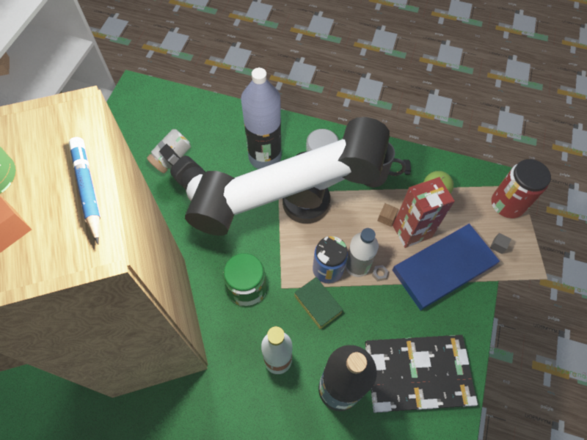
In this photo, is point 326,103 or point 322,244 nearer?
point 322,244

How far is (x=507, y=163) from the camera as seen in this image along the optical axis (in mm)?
2204

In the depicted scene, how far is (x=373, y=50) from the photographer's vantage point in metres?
2.493

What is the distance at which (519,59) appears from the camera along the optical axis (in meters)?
2.476

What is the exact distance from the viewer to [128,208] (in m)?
0.627

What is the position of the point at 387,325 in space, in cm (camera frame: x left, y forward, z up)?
(-21.3, 113.1, -23.8)

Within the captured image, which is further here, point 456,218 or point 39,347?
point 456,218

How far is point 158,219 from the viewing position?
0.896m

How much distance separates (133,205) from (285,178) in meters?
0.366

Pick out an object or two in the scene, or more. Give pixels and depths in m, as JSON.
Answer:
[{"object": "cube", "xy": [387, 214], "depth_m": 1.212}, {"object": "box", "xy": [445, 266], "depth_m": 1.161}]

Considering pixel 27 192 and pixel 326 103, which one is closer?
pixel 27 192

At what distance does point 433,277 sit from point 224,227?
0.500 m

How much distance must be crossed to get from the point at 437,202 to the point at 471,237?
0.667 ft

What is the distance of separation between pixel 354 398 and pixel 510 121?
73.53 inches

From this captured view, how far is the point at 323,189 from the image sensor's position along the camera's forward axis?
1140 millimetres

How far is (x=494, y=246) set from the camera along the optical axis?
119.6 centimetres

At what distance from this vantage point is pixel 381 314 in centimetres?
114.2

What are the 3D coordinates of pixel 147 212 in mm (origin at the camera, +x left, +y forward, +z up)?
(229, 784, 12)
